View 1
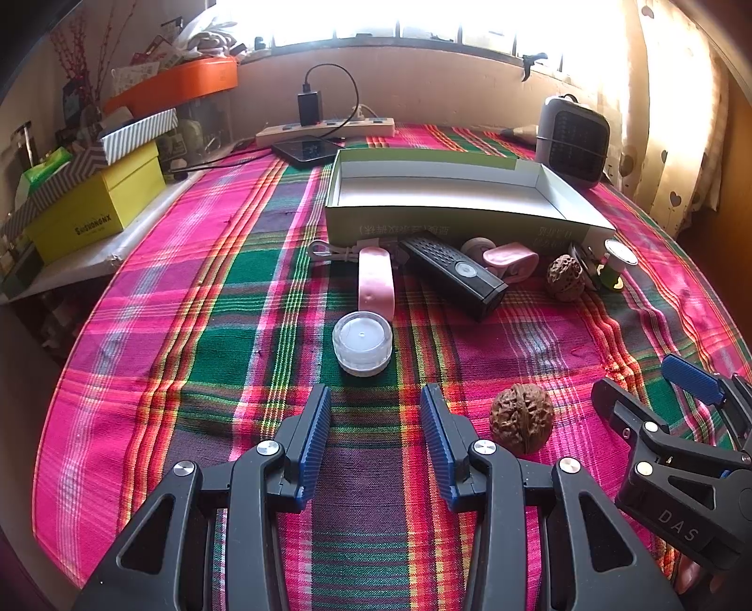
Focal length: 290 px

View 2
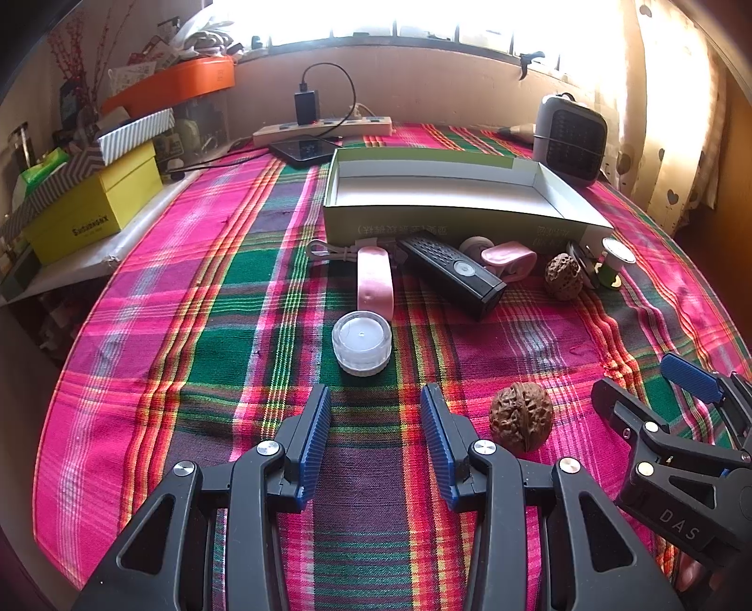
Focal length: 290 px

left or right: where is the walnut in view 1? right
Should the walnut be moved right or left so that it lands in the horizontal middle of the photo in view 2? left
